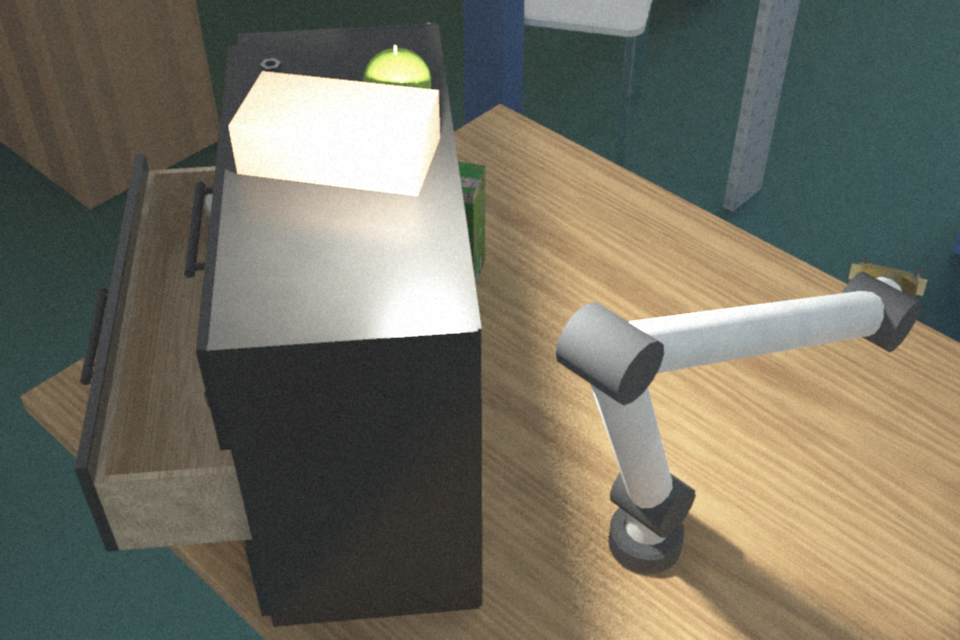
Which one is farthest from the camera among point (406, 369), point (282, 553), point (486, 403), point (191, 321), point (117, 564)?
point (117, 564)

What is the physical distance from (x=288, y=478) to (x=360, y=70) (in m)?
0.460

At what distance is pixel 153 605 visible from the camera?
231.1 centimetres

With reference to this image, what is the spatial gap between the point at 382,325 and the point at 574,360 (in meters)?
0.166

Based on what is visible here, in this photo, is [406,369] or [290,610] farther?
[290,610]

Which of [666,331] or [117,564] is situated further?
[117,564]

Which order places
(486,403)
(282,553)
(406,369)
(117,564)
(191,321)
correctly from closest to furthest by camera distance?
1. (406,369)
2. (282,553)
3. (191,321)
4. (486,403)
5. (117,564)

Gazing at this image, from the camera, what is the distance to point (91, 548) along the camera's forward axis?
2.408 metres

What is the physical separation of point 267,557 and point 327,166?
39.7 cm

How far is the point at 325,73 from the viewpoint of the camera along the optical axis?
4.142ft

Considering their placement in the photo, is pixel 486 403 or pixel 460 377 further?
pixel 486 403

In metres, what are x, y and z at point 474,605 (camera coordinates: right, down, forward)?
(-0.006, 0.312, 1.268)

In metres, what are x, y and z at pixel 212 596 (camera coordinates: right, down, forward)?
(-0.535, 0.553, 2.325)

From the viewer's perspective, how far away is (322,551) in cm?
117.1

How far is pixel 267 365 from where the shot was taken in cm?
97.9

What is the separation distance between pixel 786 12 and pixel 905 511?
1.778m

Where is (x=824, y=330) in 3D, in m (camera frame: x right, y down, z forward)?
(0.347, 0.011, 1.168)

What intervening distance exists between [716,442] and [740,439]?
0.101 ft

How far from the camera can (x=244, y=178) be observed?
1.128 m

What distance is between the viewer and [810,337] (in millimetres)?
1156

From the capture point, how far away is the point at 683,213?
1.765 meters

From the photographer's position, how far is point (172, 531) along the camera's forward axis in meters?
1.143

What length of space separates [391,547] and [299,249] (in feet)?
1.079
